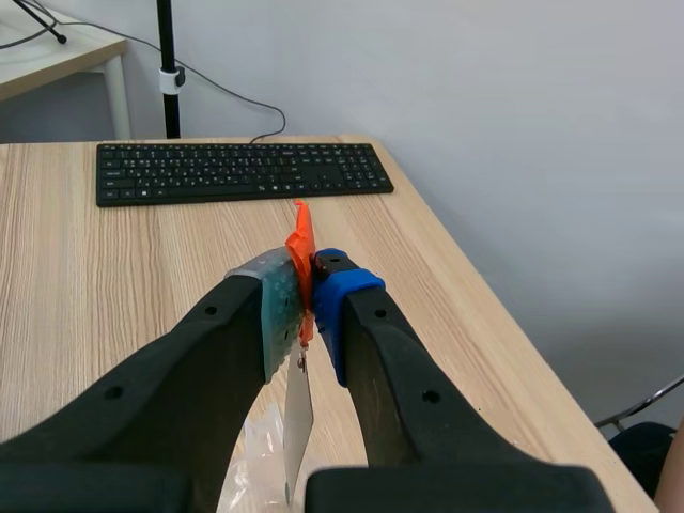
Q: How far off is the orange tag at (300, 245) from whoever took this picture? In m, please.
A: 0.122 metres
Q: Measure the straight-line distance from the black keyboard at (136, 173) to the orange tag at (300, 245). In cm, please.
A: 50.9 centimetres
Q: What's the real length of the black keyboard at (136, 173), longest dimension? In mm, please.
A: 409 millimetres
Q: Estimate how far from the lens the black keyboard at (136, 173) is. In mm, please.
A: 545 millimetres
